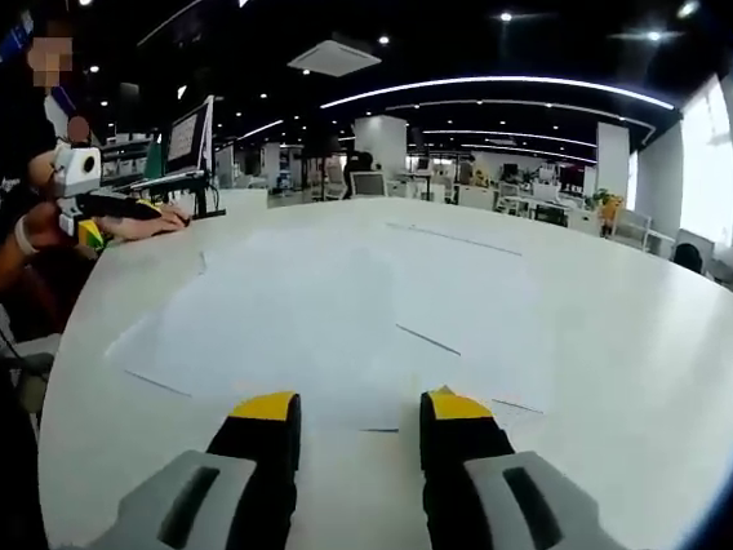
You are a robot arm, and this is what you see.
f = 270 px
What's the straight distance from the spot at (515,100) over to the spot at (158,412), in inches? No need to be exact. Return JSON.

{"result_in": 219}

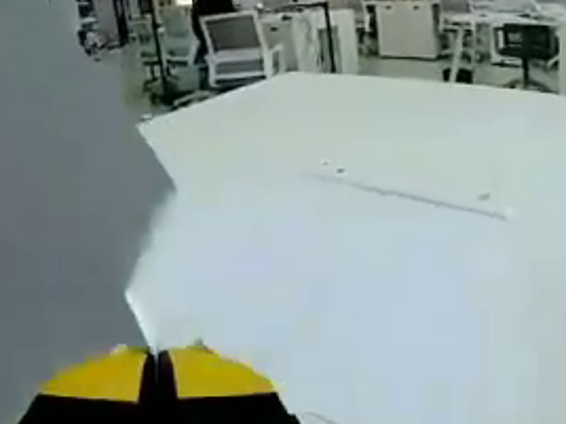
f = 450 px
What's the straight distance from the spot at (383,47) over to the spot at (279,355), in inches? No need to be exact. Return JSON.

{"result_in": 208}

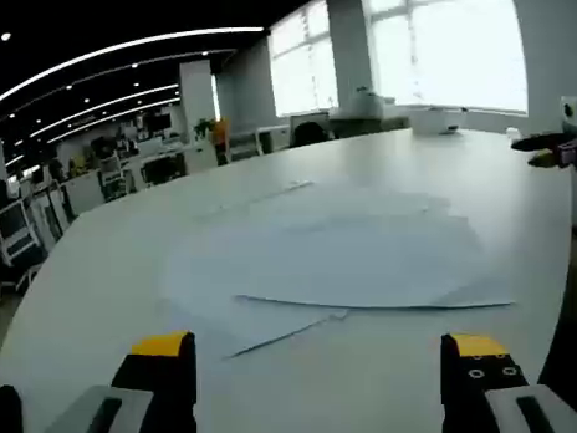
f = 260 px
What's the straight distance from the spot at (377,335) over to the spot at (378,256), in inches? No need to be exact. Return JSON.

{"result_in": 5}

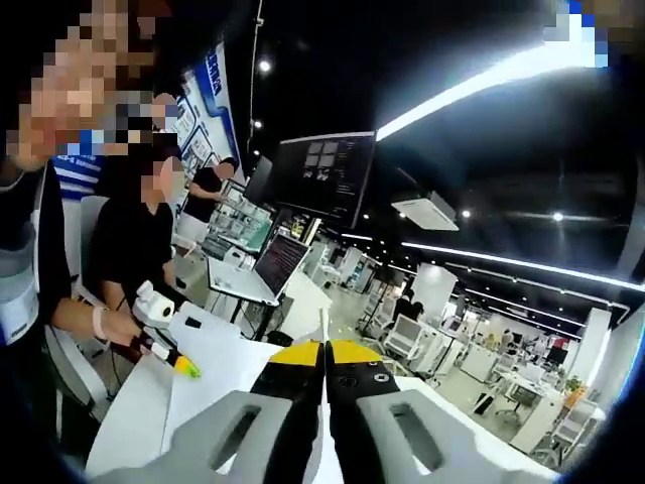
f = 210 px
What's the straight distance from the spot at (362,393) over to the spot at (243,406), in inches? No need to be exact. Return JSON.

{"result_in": 2}

